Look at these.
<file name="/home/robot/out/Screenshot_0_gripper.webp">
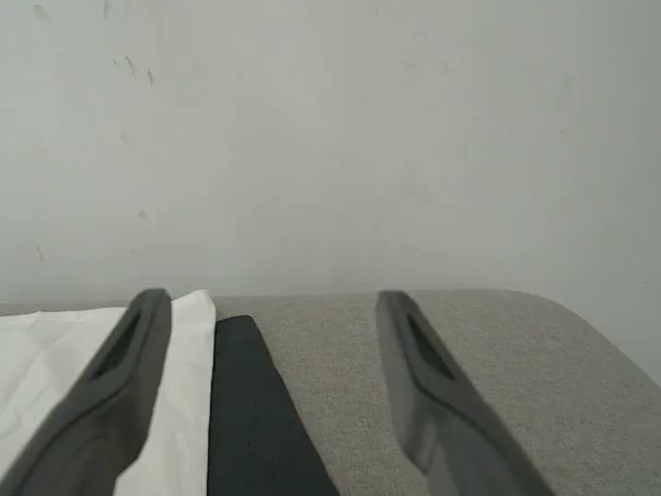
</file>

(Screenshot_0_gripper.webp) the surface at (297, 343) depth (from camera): 44.0 cm
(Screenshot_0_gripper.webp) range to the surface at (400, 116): 58.9 cm
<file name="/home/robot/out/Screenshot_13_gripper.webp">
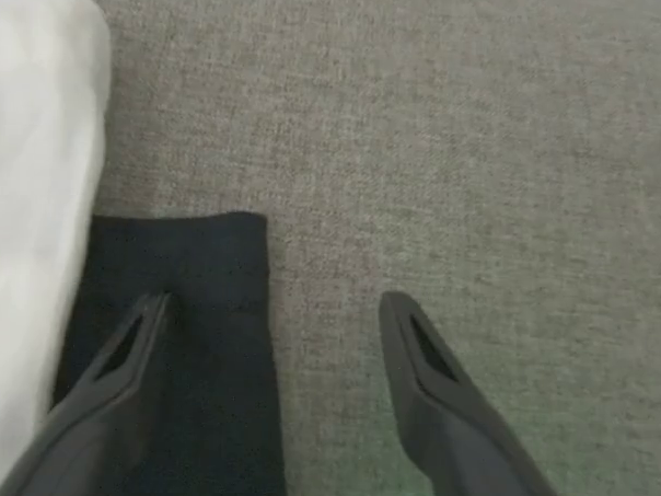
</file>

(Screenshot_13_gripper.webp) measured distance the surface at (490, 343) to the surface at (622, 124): 8.0 cm
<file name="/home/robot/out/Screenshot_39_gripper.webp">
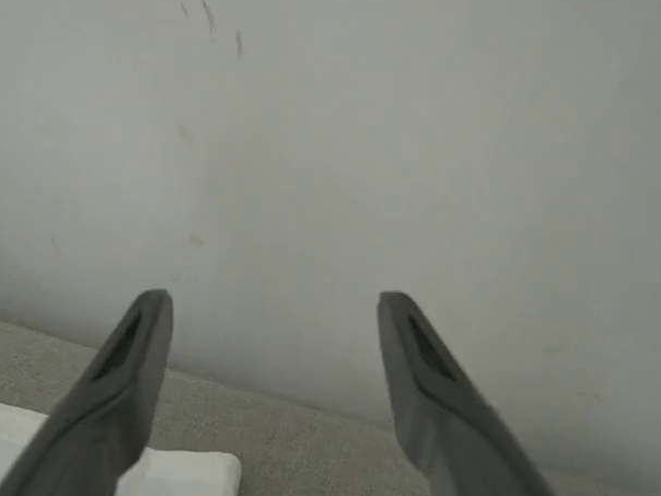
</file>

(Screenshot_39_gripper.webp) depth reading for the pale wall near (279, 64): 29.9 cm
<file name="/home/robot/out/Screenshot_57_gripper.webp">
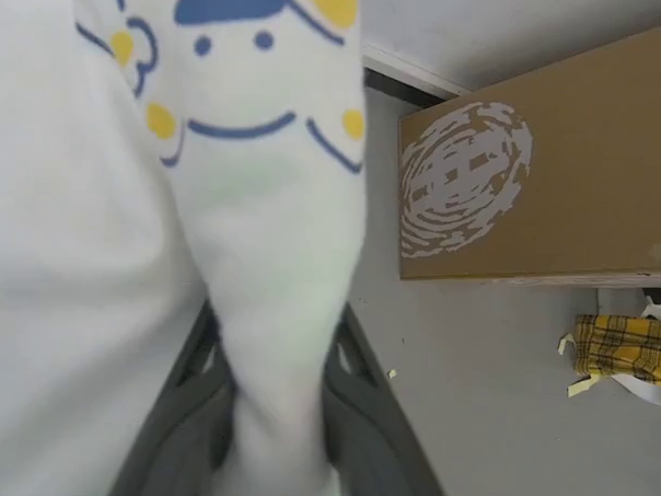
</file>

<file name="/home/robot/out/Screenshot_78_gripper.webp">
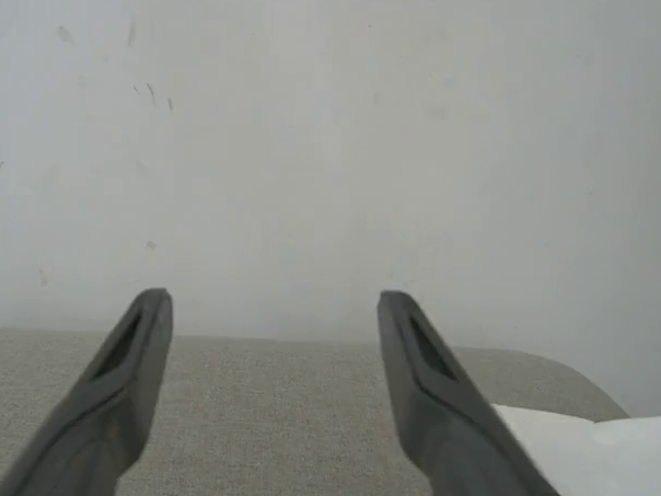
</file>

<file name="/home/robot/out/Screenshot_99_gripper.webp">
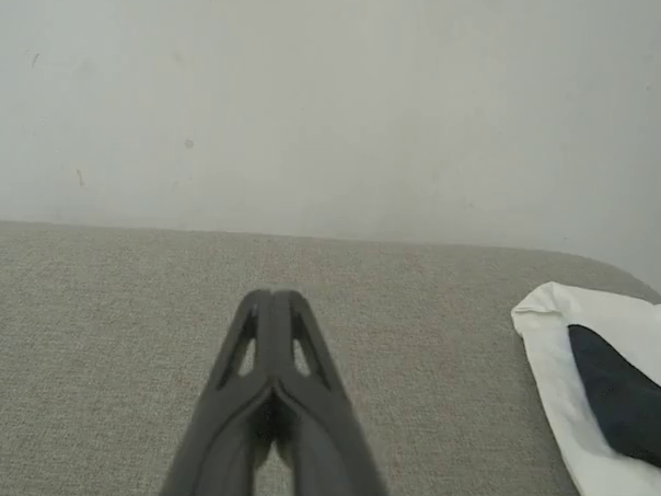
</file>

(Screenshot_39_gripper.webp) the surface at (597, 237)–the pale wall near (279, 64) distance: 21.3 cm
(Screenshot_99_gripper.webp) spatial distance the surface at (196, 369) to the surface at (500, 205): 44.7 cm
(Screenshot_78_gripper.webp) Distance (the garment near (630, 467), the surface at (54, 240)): 55.3 cm
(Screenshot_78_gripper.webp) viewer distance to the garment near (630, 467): 35.2 cm
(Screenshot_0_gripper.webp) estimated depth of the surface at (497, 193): 64.8 cm
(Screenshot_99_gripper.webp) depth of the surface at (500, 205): 63.4 cm
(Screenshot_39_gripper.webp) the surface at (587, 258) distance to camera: 34.8 cm
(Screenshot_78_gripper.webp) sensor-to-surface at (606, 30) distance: 53.7 cm
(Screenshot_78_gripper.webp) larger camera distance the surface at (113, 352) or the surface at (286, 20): the surface at (286, 20)
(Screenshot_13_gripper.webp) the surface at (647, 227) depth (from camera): 14.8 cm
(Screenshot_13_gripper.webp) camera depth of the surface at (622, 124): 15.9 cm
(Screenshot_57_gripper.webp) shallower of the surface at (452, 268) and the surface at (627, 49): the surface at (627, 49)
